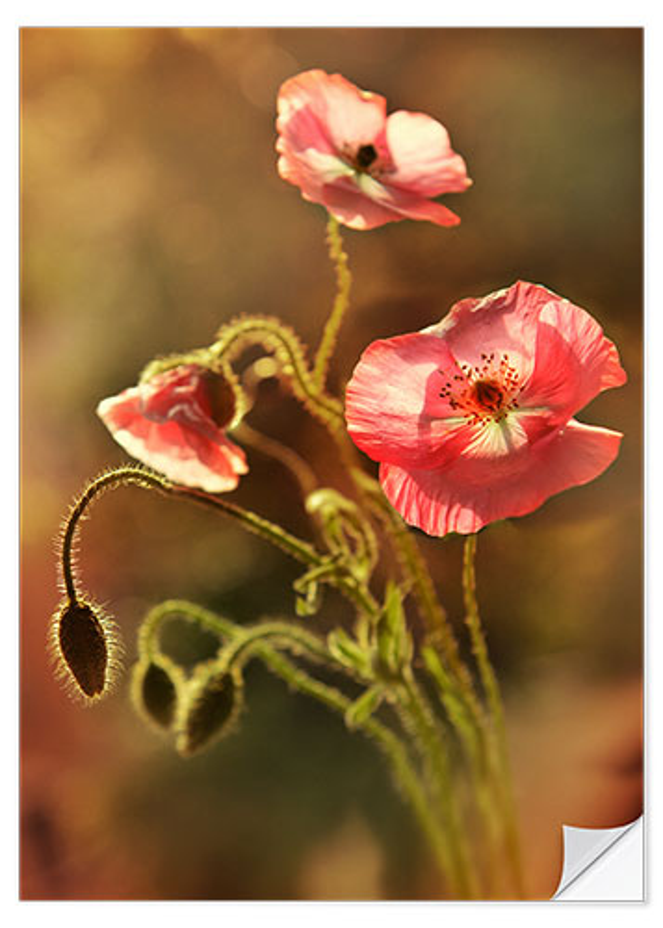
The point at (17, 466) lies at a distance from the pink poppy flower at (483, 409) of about 4.3 inches.
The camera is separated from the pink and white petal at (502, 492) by 13.1 inches.
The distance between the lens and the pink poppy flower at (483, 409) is 13.0 inches.
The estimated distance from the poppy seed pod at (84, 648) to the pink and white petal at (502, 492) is 3.8 inches.
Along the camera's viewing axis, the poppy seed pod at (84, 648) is 13.0 inches out.
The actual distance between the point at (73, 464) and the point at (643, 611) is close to 5.3 inches.
